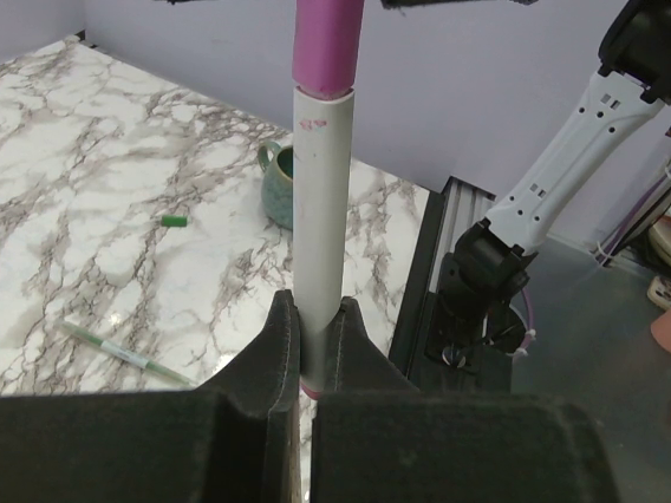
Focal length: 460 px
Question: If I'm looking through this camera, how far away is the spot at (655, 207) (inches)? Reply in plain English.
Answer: Maybe 28.6 inches.

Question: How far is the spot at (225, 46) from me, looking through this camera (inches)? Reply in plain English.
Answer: 32.3 inches from the camera.

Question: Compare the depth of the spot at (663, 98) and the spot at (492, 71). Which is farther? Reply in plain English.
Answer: The spot at (492, 71), I'd say.

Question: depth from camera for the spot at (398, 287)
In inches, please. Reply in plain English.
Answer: Depth: 24.8 inches.

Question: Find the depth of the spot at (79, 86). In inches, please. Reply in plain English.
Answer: About 29.3 inches.

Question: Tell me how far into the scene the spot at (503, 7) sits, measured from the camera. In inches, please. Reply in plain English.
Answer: 25.7 inches from the camera.

